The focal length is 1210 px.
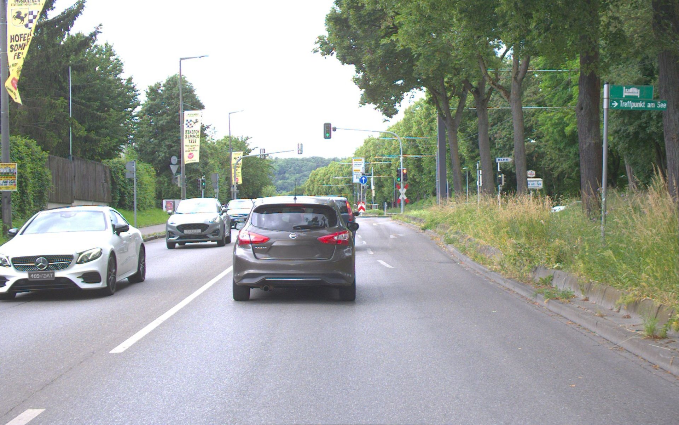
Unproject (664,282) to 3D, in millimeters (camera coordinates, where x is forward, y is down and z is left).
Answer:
(13327, 804, -3597)

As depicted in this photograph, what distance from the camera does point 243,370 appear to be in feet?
34.7

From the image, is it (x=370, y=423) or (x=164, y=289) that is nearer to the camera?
(x=370, y=423)

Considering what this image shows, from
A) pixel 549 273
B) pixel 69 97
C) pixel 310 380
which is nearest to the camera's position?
pixel 310 380

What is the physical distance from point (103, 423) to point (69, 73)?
55.0 metres

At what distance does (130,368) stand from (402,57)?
107 ft

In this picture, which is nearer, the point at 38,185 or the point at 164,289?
the point at 164,289

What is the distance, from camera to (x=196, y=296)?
1841 centimetres

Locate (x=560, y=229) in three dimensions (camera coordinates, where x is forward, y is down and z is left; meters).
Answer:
(22.57, 0.40, -4.17)

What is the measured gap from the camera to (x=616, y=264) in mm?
15216

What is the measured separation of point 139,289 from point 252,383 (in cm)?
1079

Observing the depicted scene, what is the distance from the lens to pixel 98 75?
7228cm

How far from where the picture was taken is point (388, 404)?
9.11 metres

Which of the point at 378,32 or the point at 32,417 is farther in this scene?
the point at 378,32

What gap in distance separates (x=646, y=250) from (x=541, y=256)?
21.2ft

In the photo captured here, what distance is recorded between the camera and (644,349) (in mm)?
11716

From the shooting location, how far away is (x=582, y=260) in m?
18.1

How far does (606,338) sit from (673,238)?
1.41 m

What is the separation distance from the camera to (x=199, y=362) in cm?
1120

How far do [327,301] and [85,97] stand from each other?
4538cm

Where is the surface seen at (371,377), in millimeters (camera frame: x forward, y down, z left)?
(10426, 1440, -294)

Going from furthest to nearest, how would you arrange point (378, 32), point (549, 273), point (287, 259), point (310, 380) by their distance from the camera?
point (378, 32) > point (549, 273) > point (287, 259) > point (310, 380)

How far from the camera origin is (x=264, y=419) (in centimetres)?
833
